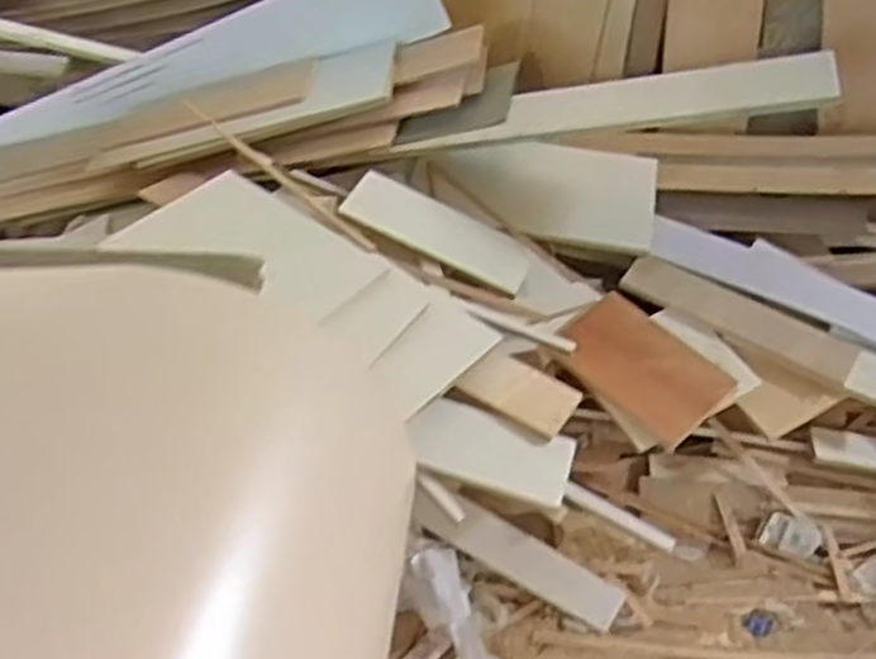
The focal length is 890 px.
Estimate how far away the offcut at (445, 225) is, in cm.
179.2
